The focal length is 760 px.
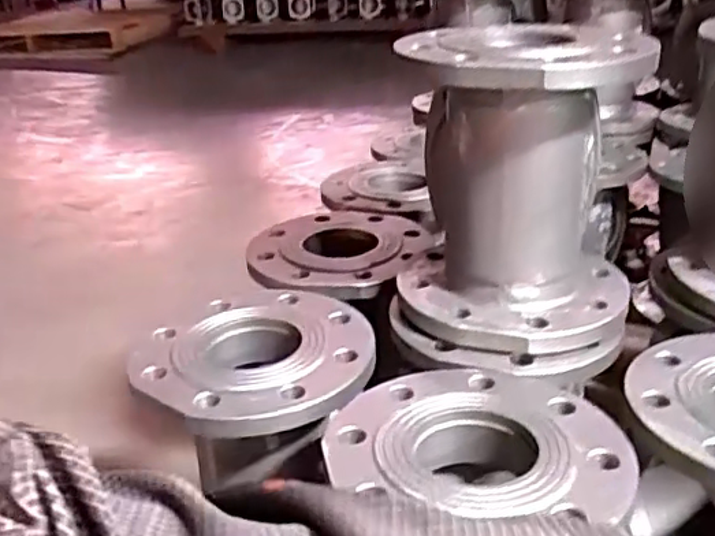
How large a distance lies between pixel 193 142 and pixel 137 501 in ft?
7.099

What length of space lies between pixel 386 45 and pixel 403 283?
200.5cm

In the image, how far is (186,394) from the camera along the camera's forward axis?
21.73 inches

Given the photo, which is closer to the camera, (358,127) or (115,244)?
(115,244)

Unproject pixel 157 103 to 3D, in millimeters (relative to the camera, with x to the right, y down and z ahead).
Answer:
(-735, -607, 2813)

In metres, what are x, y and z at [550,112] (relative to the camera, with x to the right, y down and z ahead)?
(0.135, -0.109, 0.534)

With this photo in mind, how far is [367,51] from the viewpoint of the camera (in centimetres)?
259.1

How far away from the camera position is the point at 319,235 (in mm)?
817

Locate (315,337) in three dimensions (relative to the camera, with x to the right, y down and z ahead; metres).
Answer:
(-0.034, 0.055, 0.615)

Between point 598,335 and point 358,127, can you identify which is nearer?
point 598,335

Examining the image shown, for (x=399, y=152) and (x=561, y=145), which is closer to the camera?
(x=561, y=145)

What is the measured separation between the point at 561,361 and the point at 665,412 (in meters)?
0.085

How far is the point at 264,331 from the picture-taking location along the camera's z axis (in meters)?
0.646

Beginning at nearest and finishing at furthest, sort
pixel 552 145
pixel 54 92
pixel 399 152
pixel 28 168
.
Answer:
1. pixel 552 145
2. pixel 399 152
3. pixel 28 168
4. pixel 54 92

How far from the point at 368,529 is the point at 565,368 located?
0.378 meters

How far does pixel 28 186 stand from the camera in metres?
2.099

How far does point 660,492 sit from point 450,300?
23.3 centimetres

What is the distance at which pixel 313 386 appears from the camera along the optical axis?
22.32 inches

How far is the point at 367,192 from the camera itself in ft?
3.030

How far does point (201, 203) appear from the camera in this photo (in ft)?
6.486

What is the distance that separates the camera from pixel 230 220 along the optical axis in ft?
6.368

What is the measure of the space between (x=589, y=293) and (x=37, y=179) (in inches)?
71.76

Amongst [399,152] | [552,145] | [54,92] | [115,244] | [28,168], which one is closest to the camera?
[552,145]
